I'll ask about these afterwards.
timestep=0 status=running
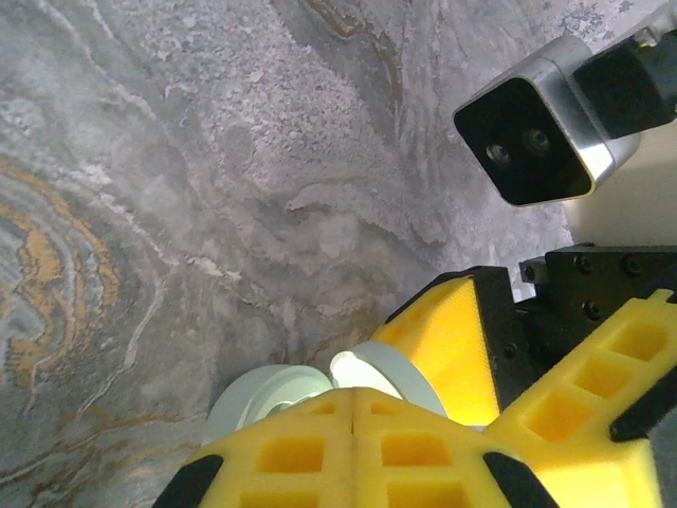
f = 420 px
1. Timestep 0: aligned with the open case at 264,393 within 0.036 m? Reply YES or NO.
YES
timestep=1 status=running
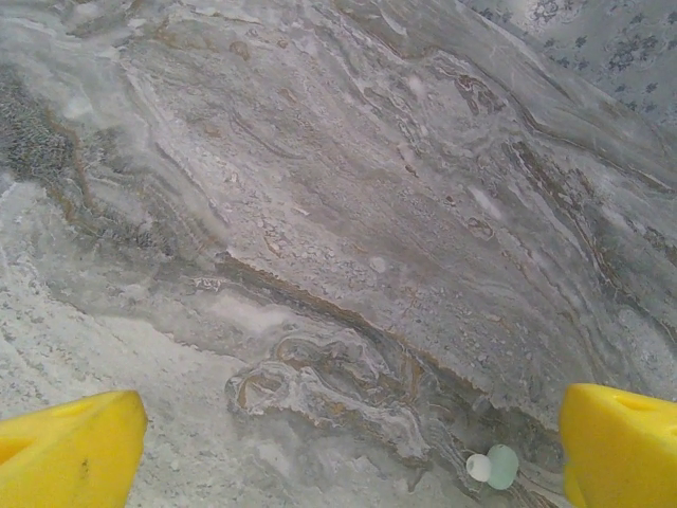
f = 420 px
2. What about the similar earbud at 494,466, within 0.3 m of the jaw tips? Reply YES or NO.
YES
